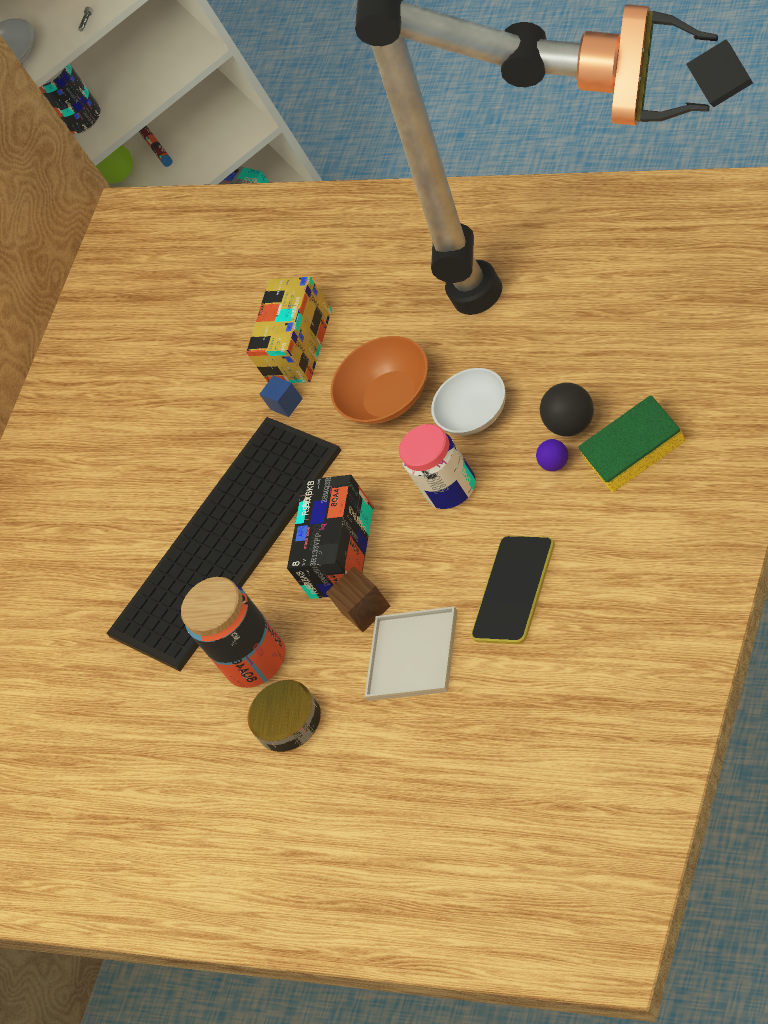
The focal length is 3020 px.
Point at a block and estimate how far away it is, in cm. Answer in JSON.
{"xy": [719, 73], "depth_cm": 354.6}
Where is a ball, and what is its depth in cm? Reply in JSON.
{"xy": [566, 409], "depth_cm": 369.1}
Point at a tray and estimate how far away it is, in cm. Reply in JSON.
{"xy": [411, 654], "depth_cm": 364.5}
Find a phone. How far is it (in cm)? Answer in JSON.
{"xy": [513, 589], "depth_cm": 363.2}
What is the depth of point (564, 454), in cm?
369.6
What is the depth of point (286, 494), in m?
3.852
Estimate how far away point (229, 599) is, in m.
3.629
